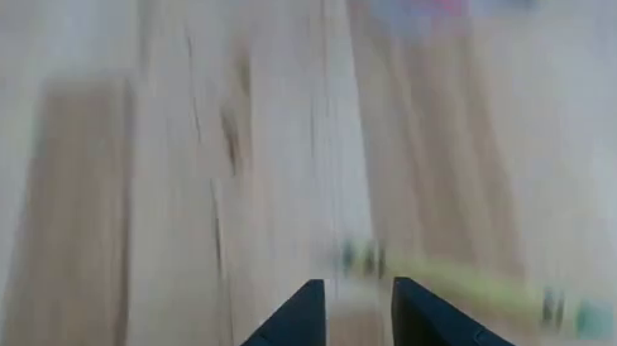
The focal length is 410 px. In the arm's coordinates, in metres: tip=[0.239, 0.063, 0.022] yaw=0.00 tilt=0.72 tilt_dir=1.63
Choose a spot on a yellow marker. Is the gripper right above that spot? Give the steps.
Yellow marker: pixel (544, 307)
Going straight down, the gripper lands at: (354, 312)
Error right in the image ~ 0.065 m
Error up in the image ~ 0.002 m
Image right, in the arm's axes = (cos(yaw), sin(yaw)) = (cos(0.00), sin(0.00)) = (1.000, 0.000)
Image up, in the arm's axes = (-sin(yaw), cos(yaw)) = (0.000, 1.000)
Move = error right * image right + error up * image up = 0.065 * (1.000, 0.000) + 0.002 * (0.000, 1.000) = (0.065, 0.002) m
Target = tip + move = (0.239, 0.063) + (0.065, 0.002) = (0.304, 0.065) m
Distance to move = sqrt(0.065**2 + 0.002**2) = 0.065 m
Lined up (within 0.02 m)? 0.065 >= 0.02, so no
